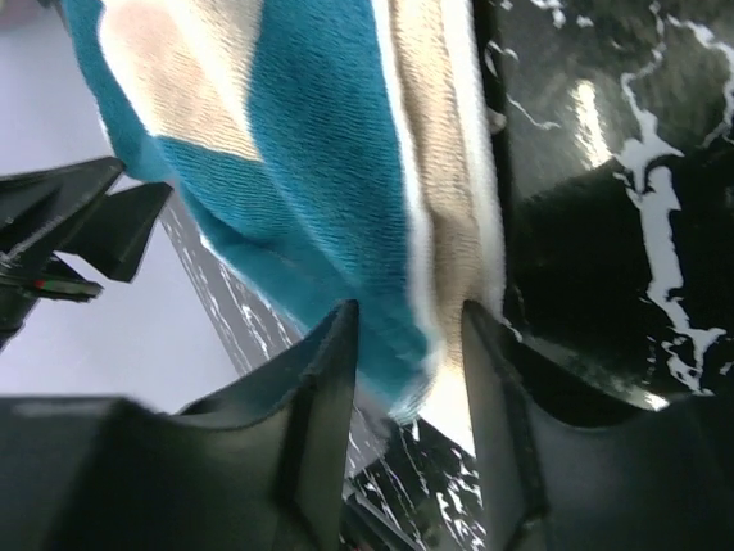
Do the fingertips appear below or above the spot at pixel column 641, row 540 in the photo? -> Above.
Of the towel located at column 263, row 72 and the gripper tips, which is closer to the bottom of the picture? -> The gripper tips.
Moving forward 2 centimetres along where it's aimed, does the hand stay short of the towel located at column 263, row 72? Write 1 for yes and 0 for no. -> 1
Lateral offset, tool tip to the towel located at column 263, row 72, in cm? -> 3.9 centimetres left.
